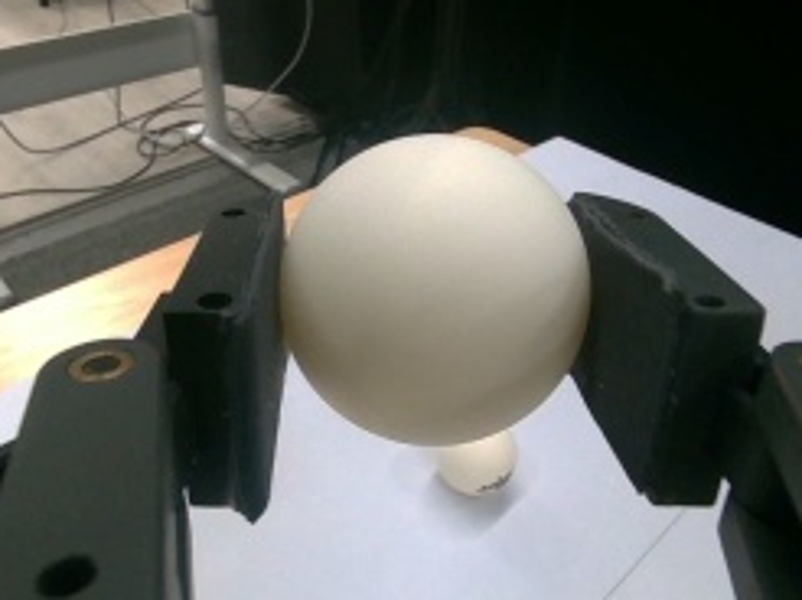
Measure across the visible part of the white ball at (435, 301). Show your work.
True size ≈ 4.5 cm
Edges: (435, 135), (435, 441)
Apparent size = 441 - 135 = 306 px
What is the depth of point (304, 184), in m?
1.989
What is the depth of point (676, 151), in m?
1.360
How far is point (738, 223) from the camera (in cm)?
56.7
